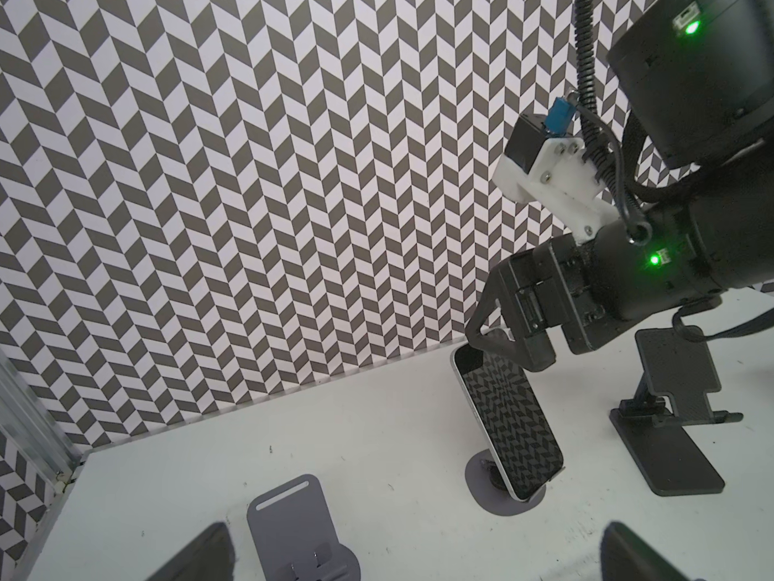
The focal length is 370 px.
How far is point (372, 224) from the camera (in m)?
0.535
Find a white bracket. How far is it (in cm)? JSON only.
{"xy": [561, 183], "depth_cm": 23.4}
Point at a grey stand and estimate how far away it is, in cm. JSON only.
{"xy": [310, 568], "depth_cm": 31.2}
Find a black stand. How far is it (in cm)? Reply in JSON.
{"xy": [679, 377], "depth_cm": 36.8}
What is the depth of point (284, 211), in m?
0.488
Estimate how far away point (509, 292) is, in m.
0.221
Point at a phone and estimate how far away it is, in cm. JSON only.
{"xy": [528, 457], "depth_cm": 35.0}
